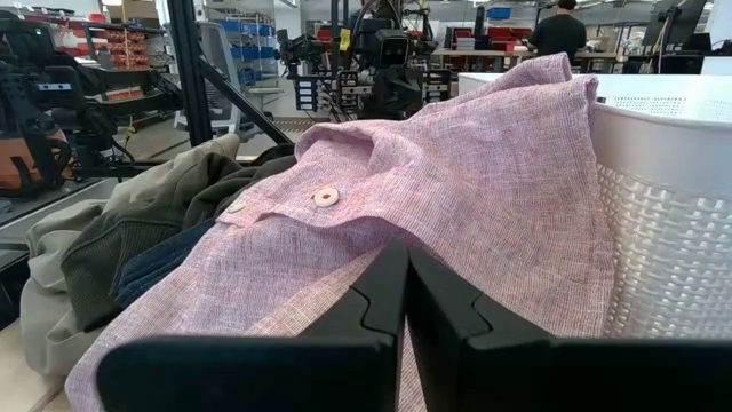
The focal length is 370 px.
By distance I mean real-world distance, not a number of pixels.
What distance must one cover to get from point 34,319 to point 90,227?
0.084 m

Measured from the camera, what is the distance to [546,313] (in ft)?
0.497

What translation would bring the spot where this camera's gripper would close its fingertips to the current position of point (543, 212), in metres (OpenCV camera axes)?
(0.070, -0.016, 0.058)

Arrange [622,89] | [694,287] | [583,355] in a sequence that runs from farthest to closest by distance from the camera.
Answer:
[622,89] → [694,287] → [583,355]

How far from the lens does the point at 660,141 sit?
13.3 cm

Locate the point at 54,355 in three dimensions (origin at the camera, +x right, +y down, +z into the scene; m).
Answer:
(-0.229, 0.109, 0.270)

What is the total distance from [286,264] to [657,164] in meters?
0.151

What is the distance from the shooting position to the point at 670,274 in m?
0.139

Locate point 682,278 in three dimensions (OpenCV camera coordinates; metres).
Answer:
(0.118, 0.026, 0.137)

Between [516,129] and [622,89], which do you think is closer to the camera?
[516,129]

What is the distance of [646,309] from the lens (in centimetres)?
14.9

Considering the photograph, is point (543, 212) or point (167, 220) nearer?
point (543, 212)

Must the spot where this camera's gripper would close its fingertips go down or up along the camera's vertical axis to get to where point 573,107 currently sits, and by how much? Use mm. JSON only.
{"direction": "up", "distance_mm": 62}

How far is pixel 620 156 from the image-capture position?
14.9 cm

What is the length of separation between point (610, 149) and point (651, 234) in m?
0.037

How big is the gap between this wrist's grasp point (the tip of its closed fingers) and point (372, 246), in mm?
49

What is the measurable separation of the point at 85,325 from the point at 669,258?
35.8cm

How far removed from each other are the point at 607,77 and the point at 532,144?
0.379 meters

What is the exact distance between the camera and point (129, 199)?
345mm

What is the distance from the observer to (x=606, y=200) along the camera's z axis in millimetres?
160

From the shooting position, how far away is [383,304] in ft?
0.224

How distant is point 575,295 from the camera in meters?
0.154

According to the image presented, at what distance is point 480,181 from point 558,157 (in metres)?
0.035

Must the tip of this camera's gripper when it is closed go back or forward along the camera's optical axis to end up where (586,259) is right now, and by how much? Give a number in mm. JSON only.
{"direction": "forward", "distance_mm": 49}

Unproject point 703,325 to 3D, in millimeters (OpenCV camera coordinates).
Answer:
(126, 44, 136)

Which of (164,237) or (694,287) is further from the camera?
(164,237)

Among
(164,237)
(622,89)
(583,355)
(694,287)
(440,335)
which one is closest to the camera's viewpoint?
(583,355)
